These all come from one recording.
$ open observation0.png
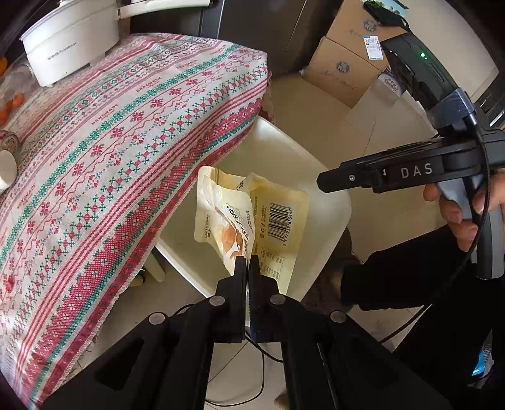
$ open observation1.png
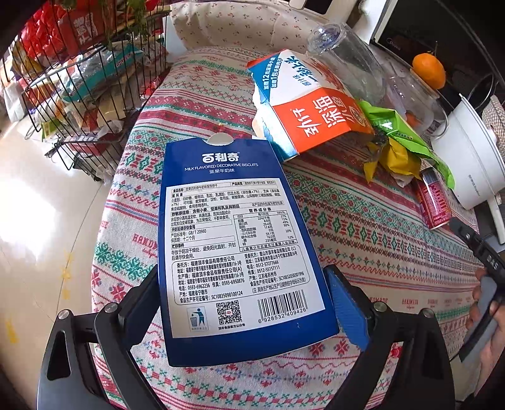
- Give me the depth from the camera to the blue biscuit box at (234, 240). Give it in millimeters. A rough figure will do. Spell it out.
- one hundred seven millimetres
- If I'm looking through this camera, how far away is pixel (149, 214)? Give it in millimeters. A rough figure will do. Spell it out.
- one hundred fifty millimetres
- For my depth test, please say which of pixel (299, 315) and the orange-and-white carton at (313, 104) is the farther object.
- the orange-and-white carton at (313, 104)
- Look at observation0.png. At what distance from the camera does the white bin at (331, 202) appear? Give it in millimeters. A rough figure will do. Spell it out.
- two hundred seventy-two millimetres
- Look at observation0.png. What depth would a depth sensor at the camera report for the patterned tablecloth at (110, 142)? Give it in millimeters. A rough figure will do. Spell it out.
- one hundred fifty-seven millimetres
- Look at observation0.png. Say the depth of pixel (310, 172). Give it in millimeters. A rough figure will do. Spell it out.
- two hundred seventy-four millimetres
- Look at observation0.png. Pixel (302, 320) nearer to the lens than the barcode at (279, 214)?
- yes
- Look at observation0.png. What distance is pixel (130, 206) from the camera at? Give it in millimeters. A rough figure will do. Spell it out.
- one hundred forty-three millimetres
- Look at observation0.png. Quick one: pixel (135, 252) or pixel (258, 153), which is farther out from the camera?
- pixel (258, 153)
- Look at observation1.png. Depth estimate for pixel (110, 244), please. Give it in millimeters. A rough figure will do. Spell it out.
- one hundred thirty-six millimetres
